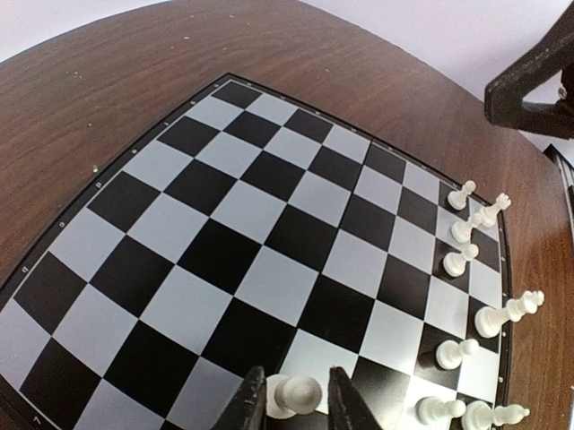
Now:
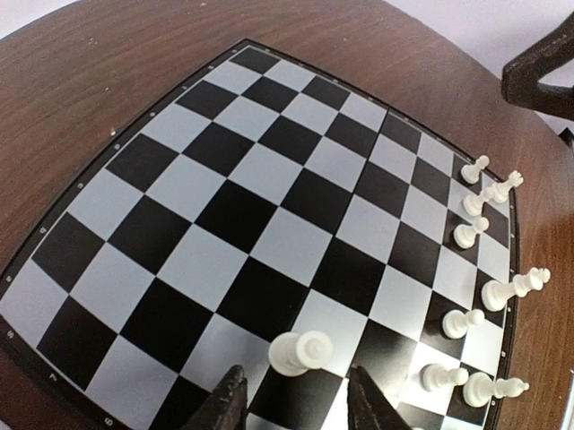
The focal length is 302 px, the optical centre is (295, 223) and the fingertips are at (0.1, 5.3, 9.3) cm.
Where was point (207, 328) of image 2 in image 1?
[193, 372]
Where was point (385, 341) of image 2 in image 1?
[377, 378]
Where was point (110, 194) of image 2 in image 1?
[92, 234]
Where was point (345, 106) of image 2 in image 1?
[328, 138]
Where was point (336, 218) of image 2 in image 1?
[322, 254]
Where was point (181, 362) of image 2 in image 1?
[167, 407]
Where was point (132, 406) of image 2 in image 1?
out of view
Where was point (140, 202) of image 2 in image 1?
[121, 243]
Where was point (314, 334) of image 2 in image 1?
[304, 377]
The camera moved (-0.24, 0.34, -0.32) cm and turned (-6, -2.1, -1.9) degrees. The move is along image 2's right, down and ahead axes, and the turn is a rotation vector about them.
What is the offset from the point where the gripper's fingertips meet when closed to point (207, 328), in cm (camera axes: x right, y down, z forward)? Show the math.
Match in image 1: (193, 372)
Lens distortion: too large to triangulate
Estimated depth ≈ 12.0 cm
Right of the camera ≈ -3.7 cm
Down from the camera ≈ 4.5 cm
From the fingertips = (right, down, depth) − fingertips = (-3.7, 4.5, 12.0) − (0.1, 5.3, 9.3) = (-3.8, -0.8, 2.7) cm
Is that point where the fingertips would close? no
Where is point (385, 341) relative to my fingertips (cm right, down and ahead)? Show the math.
Match in image 1: (377, 378)
Lens distortion: too large to triangulate
Estimated depth ≈ 13.5 cm
Right of the camera ≈ 4.4 cm
Down from the camera ≈ 5.7 cm
From the fingertips = (right, down, depth) − fingertips = (4.4, 5.7, 13.5) − (0.1, 5.3, 9.3) = (4.3, 0.4, 4.2) cm
Is that point where the fingertips would close? no
